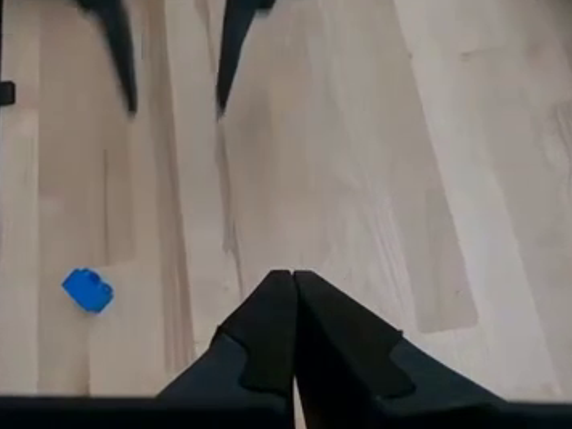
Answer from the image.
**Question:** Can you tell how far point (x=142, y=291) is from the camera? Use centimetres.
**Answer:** 45

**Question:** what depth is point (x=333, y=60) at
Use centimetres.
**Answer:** 51

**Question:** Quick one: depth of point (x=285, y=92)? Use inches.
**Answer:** 20

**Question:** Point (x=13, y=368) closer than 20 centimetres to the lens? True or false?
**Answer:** false

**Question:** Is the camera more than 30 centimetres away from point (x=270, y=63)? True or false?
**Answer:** true

